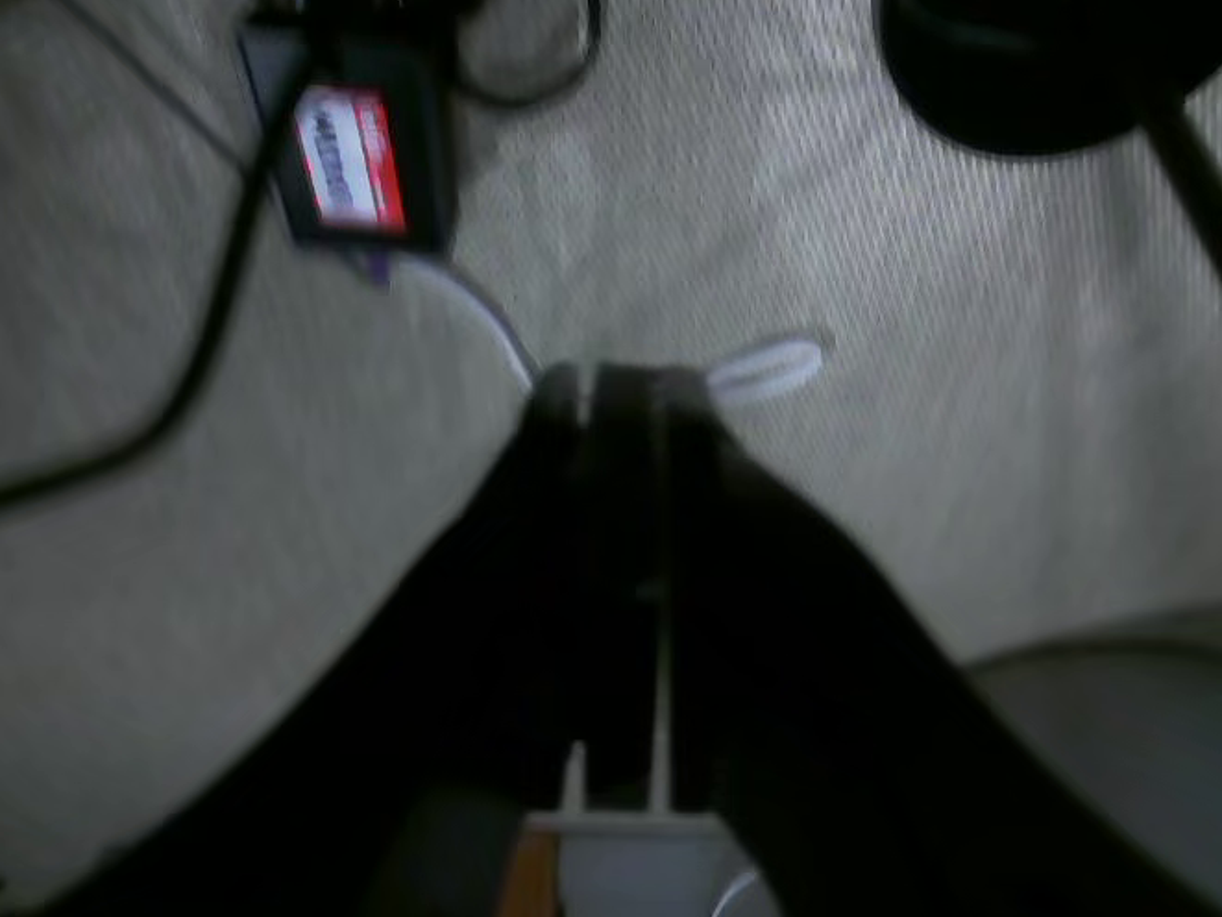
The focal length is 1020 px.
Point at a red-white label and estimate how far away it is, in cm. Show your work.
Position in the image: (344, 122)
Edge pixels: (334, 87), (361, 229)
Size in the image = √((361 − 334)² + (229 − 87)²) = 145 px
Real size ≈ 7.9 cm
Depth = focal length × real size / size in the image = 1020 × 7.9 / 145 = 55.6 cm
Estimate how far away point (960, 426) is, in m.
0.871
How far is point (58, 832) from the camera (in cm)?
159.1
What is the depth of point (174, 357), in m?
0.804
